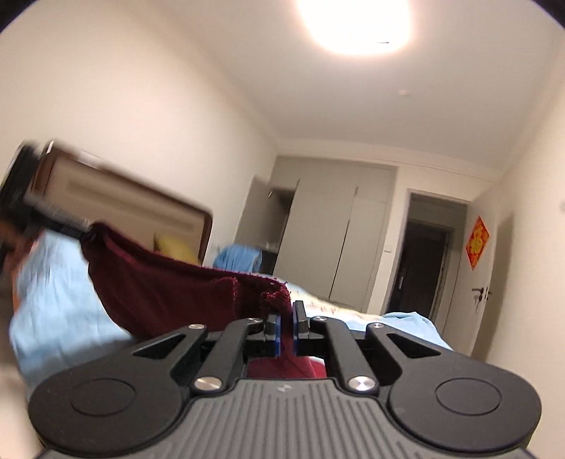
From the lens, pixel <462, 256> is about 8.1 ft away.
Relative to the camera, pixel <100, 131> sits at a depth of 5.1 ft.
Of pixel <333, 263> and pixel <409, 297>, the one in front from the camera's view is pixel <333, 263>.
